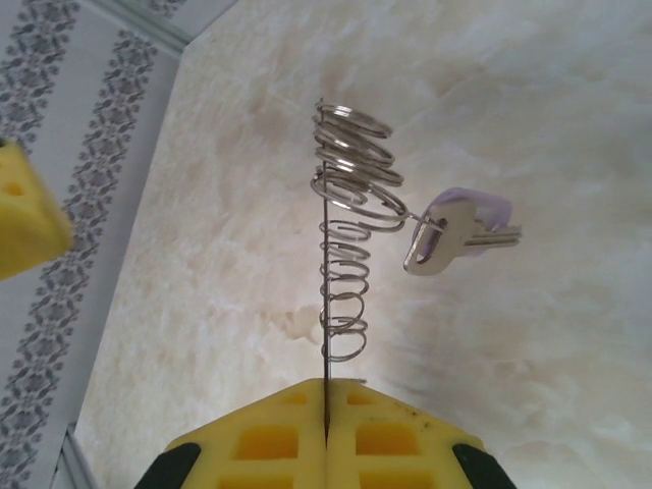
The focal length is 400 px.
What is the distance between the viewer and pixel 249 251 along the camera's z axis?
0.385m

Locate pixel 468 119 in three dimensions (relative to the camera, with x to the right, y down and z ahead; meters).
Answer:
(0.084, -0.077, 0.237)

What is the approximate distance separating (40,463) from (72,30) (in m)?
0.730

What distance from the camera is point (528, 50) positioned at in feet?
0.717

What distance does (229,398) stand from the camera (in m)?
0.346

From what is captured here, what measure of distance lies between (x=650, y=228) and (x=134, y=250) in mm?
666

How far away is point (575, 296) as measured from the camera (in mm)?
172

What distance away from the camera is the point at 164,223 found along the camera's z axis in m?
0.581

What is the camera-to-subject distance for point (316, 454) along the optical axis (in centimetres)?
6.1

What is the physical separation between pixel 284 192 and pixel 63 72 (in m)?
0.562

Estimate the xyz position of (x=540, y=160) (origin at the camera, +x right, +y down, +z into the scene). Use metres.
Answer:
(0.107, -0.044, 0.199)

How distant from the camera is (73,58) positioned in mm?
676

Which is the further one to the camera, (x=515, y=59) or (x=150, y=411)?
(x=150, y=411)

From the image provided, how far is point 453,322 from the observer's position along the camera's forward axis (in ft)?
0.694

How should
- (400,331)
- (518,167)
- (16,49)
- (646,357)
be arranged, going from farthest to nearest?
(16,49) > (400,331) > (518,167) > (646,357)

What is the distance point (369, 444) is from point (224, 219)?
0.393 m

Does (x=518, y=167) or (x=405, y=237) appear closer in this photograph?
(x=518, y=167)

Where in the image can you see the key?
[448, 239]
